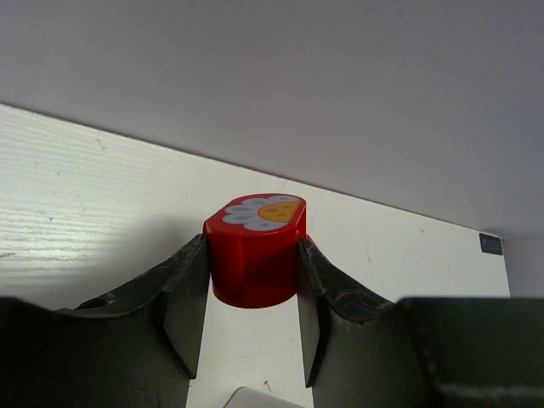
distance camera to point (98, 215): 20.1 cm
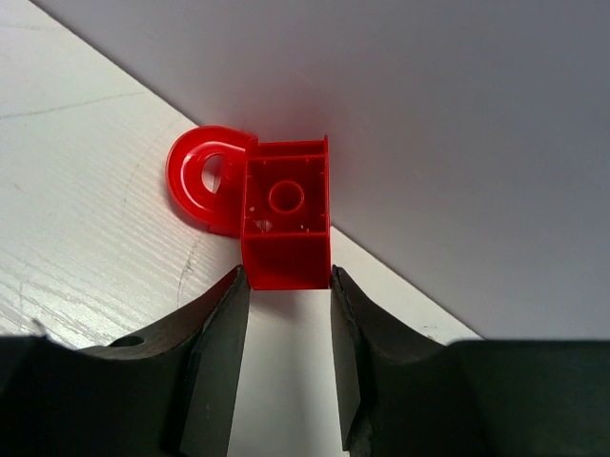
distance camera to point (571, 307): 18.0 cm
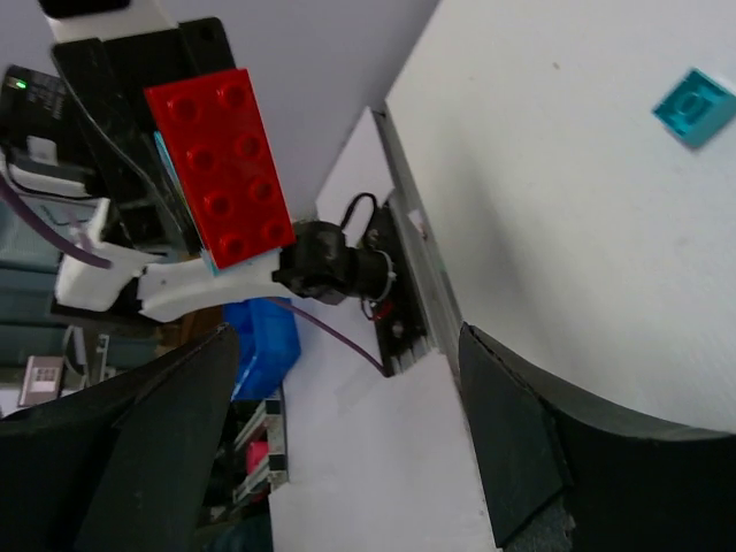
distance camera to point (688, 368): 27.1 cm
